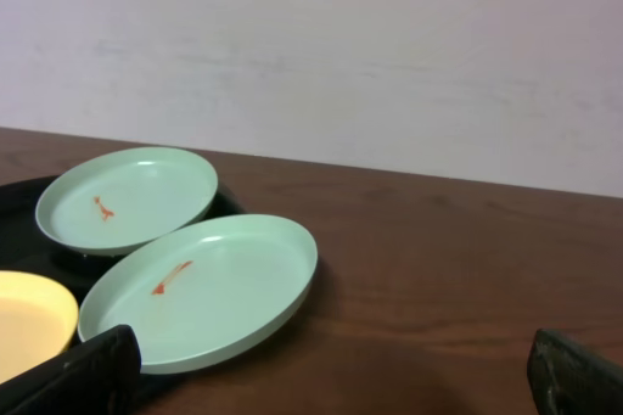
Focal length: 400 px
lateral delta fingertips to the plate at [206, 290]
Tell me briefly. -> Something like 106 millimetres to the left.
After going 100 millimetres forward, am I still short of the plate at [206, 290]? (Y/N) -> Y.
